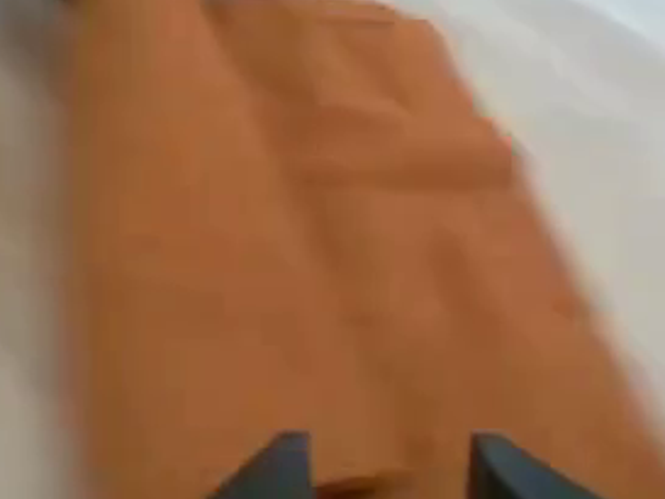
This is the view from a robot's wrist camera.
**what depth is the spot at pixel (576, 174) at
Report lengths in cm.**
28 centimeters.

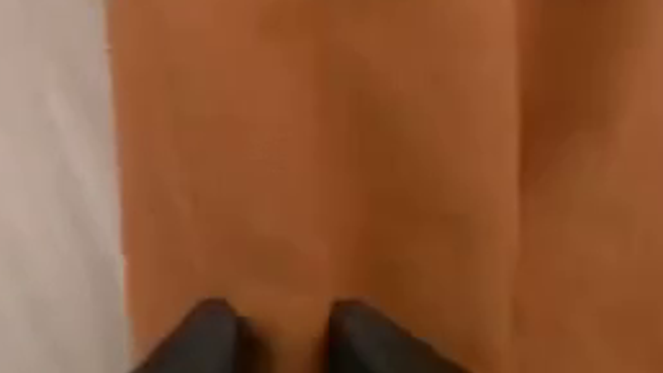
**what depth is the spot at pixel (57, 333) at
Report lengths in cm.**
13 centimeters.

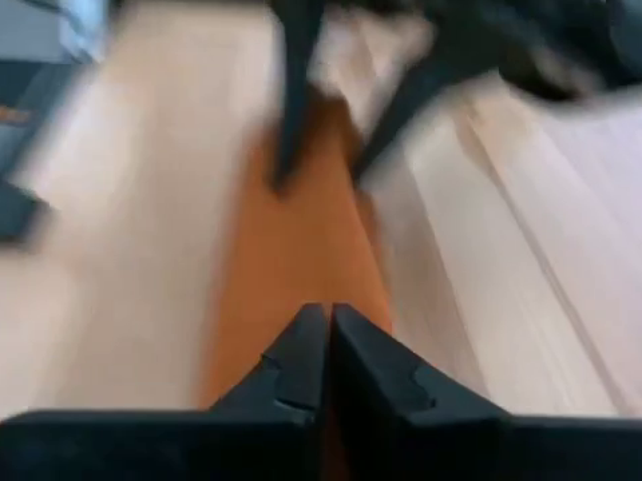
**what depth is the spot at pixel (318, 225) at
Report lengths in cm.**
15 centimeters.

